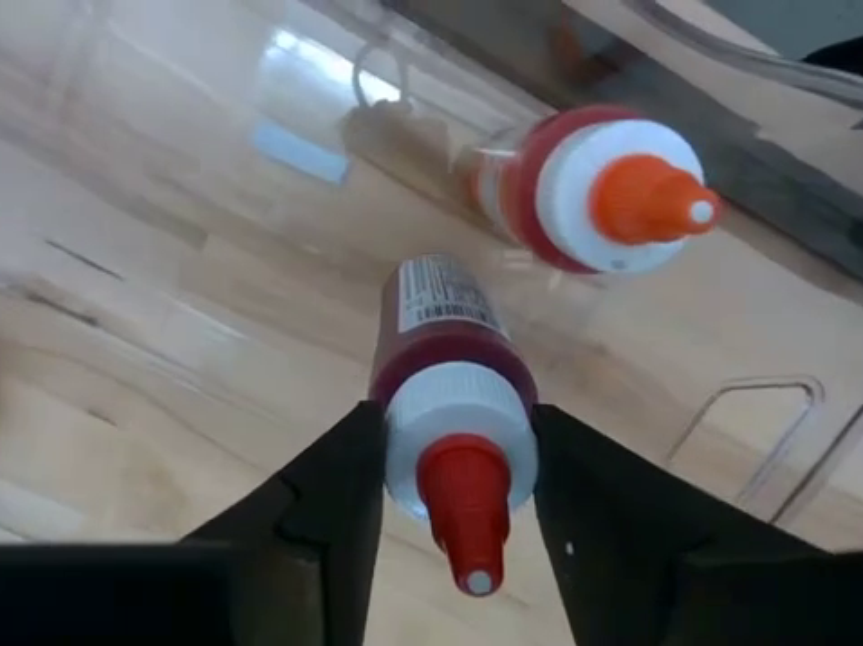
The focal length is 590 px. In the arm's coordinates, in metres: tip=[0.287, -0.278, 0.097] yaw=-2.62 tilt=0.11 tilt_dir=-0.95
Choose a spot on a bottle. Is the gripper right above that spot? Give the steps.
Bottle: pixel (452, 385)
Where the gripper would land: (460, 427)
Error right in the image ≈ -0.002 m
Error up in the image ≈ 0.010 m
Image right, in the arm's axes = (cos(yaw), sin(yaw)) = (cos(-2.62), sin(-2.62)) = (-0.867, -0.498)
Image up, in the arm's axes = (-sin(yaw), cos(yaw)) = (0.498, -0.867)
Move = error right × image right + error up × image up = -0.002 × (-0.867, -0.498) + 0.010 × (0.498, -0.867) = (0.007, -0.008) m
New position = tip + move = (0.287, -0.278) + (0.007, -0.008) = (0.294, -0.286) m
Distance to move = √(0.007² + (-0.008)²) = 0.011 m
Lined up (within 0.02 m)? 0.011 < 0.02, so yes
